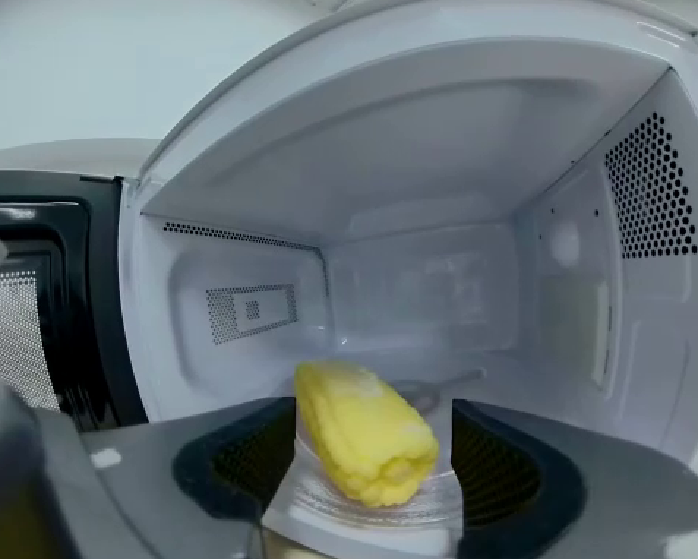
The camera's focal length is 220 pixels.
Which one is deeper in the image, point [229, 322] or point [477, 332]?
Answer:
point [477, 332]
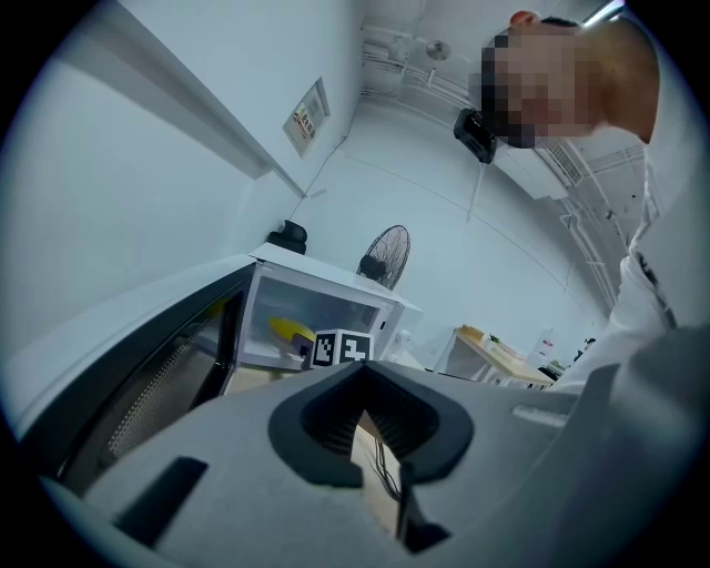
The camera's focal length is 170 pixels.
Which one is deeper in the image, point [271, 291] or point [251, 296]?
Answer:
point [271, 291]
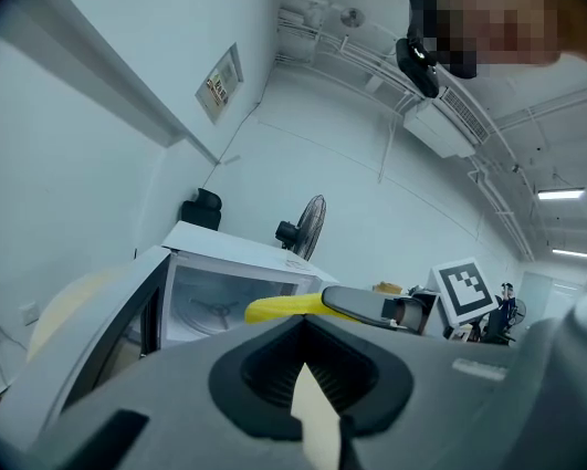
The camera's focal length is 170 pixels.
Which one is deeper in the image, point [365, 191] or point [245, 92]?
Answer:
point [365, 191]
